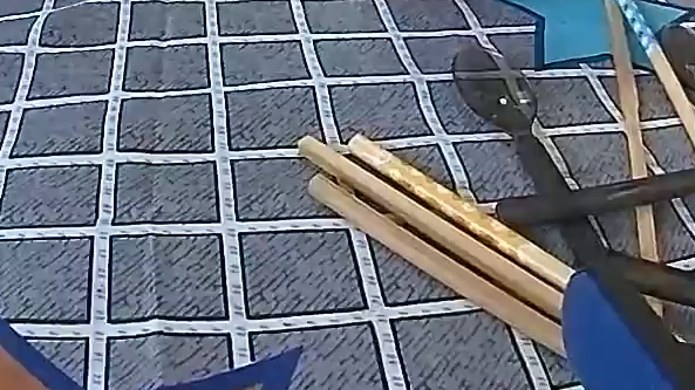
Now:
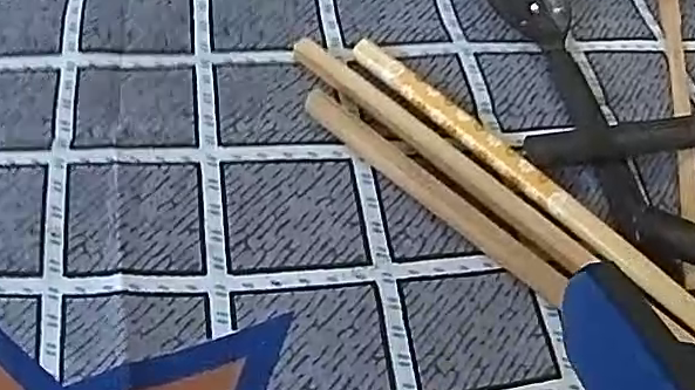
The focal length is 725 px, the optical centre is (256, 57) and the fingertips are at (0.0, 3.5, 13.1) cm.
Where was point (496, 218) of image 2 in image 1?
[474, 268]
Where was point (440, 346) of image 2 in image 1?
[428, 369]
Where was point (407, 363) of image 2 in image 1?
[400, 384]
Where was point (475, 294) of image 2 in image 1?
[458, 329]
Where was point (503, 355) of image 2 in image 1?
[484, 376]
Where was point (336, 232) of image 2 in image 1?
[338, 285]
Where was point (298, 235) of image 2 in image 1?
[305, 289]
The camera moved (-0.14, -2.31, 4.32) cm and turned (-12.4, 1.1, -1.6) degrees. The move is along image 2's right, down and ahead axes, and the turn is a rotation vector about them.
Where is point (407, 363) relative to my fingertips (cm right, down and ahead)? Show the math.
In image 1: (400, 384)
Lens distortion: significant, but it mostly cancels in the depth
With the camera's turn undone = (400, 384) rotated by (12.4, -1.1, 1.6) degrees = (370, 212)
Shift in y = 212 − 363 = -151 px
Pixels from centre = 212 − 57 = 155 px
Depth = (focal length × move down − pixels from centre × move ahead) ÷ shift = (725 × (-2.31) − 155 × 4.32) ÷ (-151) = (-1674.75 − 669.6) ÷ (-151) = -2344.35 ÷ (-151) = 15.5 cm
Right of the camera ≈ 3.5 cm
Down from the camera ≈ 7.1 cm
Offset = (right, down, depth) − fingertips = (3.5, 7.1, 15.5) − (0.0, 3.5, 13.1) = (3.5, 3.6, 2.4) cm
If I closed now, would that point be between the fingertips? no
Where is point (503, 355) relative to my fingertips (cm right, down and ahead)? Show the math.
In image 1: (484, 376)
Lens distortion: significant, but it mostly cancels in the depth
With the camera's turn undone = (484, 376) rotated by (12.4, -1.1, 1.6) degrees = (448, 207)
Shift in y = 207 − 355 = -148 px
Pixels from centre = 207 − 57 = 150 px
Depth = (focal length × move down − pixels from centre × move ahead) ÷ shift = (725 × (-2.31) − 150 × 4.32) ÷ (-148) = (-1674.75 − 648) ÷ (-148) = -2322.75 ÷ (-148) = 15.7 cm
Right of the camera ≈ 5.9 cm
Down from the camera ≈ 7.2 cm
Offset = (right, down, depth) − fingertips = (5.9, 7.2, 15.7) − (0.0, 3.5, 13.1) = (5.9, 3.7, 2.6) cm
If I closed now, would that point be between the fingertips? no
